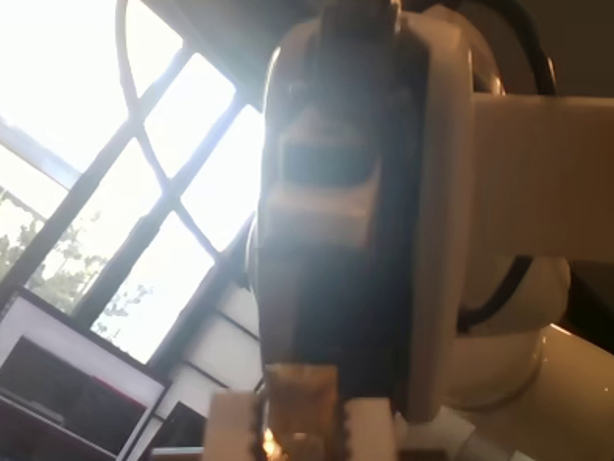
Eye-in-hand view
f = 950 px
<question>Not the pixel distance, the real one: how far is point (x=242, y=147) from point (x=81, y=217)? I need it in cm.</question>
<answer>50.7</answer>
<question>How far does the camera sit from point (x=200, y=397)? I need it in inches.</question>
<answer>99.6</answer>
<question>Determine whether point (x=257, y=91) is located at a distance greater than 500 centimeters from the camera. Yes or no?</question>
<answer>No</answer>
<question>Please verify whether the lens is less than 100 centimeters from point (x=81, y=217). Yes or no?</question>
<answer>No</answer>
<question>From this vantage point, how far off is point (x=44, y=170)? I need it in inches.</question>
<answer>107.5</answer>
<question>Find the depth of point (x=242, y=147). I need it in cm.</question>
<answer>282.9</answer>
